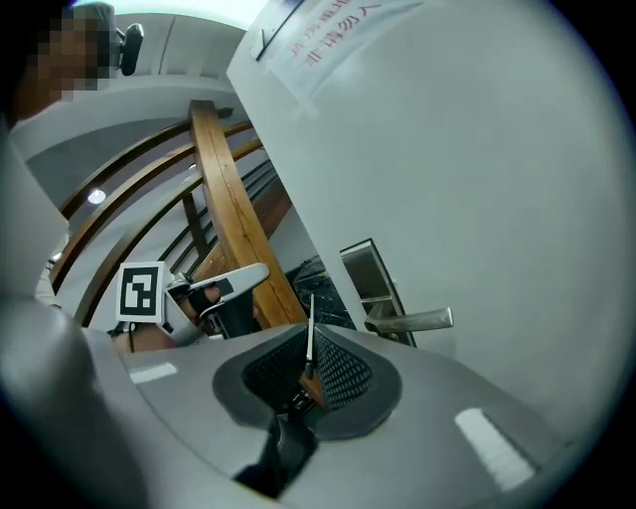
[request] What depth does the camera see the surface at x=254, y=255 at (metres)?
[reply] 0.546 m
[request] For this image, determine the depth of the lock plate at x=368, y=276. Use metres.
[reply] 0.259 m
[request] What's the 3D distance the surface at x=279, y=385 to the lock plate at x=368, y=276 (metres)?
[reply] 0.222 m
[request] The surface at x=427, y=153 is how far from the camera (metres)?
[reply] 0.144 m
